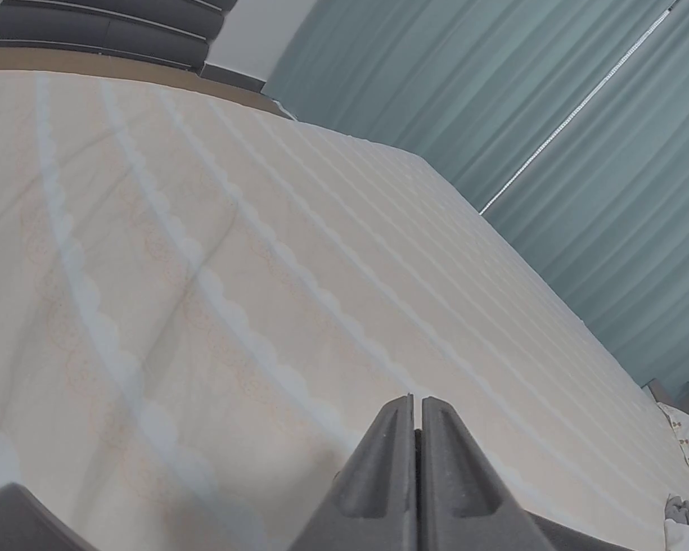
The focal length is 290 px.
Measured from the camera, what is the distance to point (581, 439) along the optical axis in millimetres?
295

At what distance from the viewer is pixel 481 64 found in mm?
1063

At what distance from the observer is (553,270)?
1.118m

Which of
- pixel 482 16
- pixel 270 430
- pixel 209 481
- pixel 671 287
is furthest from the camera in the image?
pixel 482 16

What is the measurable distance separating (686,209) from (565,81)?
2.689 feet

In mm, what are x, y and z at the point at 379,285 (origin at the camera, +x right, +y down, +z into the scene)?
(36, 10, 308)

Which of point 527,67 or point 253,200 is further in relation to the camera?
point 527,67

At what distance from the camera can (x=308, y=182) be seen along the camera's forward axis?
38.1 cm

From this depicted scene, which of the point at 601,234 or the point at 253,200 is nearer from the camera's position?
the point at 253,200

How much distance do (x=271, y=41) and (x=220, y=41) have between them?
0.322 metres

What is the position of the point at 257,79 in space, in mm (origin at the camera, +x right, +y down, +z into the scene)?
(-634, -1264, 1715)

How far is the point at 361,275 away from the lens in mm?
304

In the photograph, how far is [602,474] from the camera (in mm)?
255

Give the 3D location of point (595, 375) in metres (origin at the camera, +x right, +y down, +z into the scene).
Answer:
(0.574, 0.254, 0.507)

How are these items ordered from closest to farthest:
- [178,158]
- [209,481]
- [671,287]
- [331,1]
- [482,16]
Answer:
[209,481] → [178,158] → [671,287] → [482,16] → [331,1]

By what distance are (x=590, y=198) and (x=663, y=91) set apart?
632 mm

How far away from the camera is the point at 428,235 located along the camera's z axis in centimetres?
49.8

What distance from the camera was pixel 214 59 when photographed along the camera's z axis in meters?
1.441

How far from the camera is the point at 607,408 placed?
41.8 cm

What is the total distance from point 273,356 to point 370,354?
8.2 cm

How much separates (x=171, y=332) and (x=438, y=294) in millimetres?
301

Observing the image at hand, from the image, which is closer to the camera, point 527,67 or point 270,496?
point 270,496

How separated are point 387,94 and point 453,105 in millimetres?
373
